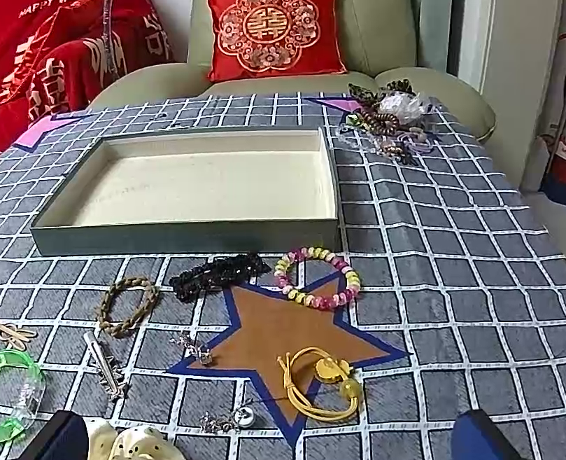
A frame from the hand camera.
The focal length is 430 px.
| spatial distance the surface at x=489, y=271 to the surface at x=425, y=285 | 7.3 centimeters |
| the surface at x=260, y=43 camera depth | 120.8 centimeters |
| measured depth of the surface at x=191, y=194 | 45.9 centimeters |
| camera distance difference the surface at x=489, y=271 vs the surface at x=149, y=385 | 9.6 centimeters |
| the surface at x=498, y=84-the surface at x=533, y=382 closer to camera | the surface at x=533, y=382 |
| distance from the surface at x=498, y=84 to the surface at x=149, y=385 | 142.6 centimeters |
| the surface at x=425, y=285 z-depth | 34.3 centimeters |
